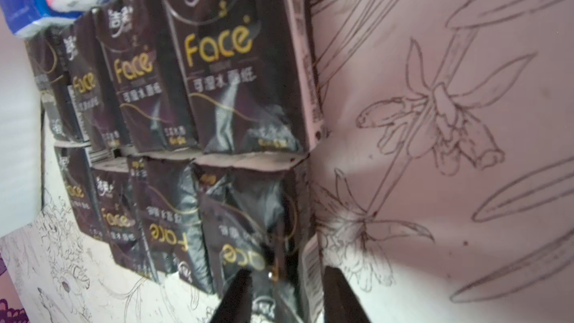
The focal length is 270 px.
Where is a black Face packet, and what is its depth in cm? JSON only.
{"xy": [252, 194], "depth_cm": 9.5}
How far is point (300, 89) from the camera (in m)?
0.08
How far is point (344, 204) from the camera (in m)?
0.10
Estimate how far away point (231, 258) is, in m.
0.11
